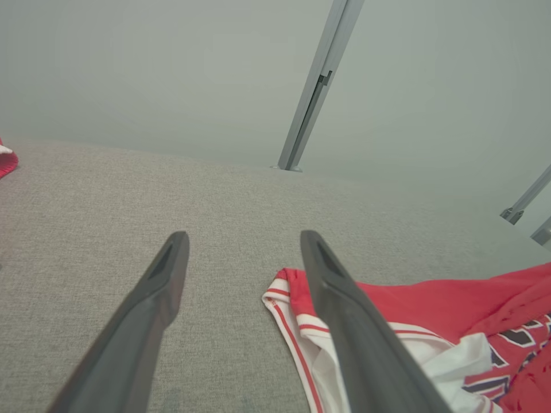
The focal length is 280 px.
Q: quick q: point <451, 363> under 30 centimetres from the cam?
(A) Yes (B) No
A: A
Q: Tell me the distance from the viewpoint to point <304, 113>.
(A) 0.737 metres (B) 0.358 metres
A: A
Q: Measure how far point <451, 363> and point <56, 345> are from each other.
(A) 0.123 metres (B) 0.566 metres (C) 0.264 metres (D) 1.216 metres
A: C
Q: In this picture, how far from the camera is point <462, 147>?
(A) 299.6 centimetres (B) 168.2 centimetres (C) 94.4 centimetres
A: C
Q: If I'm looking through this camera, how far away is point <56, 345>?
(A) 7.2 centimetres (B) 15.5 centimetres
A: B
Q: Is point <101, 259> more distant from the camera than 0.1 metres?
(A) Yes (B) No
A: A
